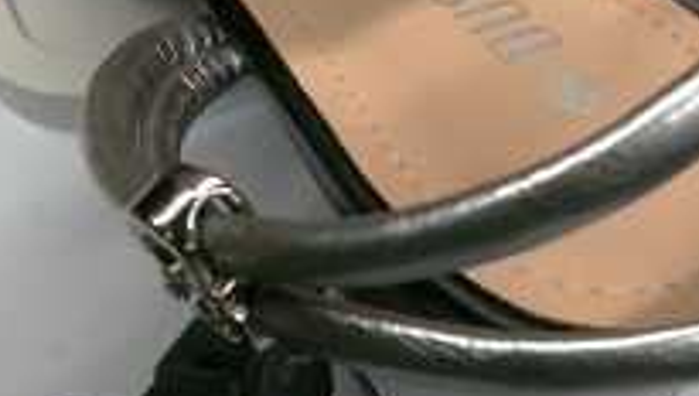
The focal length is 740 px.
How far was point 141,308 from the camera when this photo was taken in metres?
0.138

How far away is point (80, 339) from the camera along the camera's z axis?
0.135 meters

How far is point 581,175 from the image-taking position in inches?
1.99

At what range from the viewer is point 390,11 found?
0.089 m

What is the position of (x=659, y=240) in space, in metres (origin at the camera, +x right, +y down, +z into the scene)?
(0.030, 0.004, 0.068)

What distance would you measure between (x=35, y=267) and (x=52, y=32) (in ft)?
0.155

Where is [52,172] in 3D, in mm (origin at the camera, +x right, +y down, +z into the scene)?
(-56, -4, 152)

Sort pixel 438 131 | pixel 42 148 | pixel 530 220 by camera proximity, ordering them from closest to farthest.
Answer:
pixel 530 220
pixel 438 131
pixel 42 148

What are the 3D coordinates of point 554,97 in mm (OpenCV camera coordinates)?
(22, -11, 79)

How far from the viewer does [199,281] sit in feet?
0.212

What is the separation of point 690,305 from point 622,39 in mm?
35

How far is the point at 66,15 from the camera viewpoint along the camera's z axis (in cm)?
16.0

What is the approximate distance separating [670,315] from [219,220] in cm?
4.1

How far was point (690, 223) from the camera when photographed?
6.9cm

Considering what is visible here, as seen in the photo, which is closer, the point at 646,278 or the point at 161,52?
the point at 646,278

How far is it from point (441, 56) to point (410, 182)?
0.73 inches

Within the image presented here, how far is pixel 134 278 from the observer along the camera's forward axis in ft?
0.462

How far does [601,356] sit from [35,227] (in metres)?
0.119

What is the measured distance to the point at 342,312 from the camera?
0.060 metres

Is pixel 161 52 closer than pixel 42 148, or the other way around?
pixel 161 52

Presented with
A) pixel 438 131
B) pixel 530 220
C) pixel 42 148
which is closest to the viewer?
pixel 530 220

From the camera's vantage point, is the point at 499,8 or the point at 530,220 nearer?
the point at 530,220
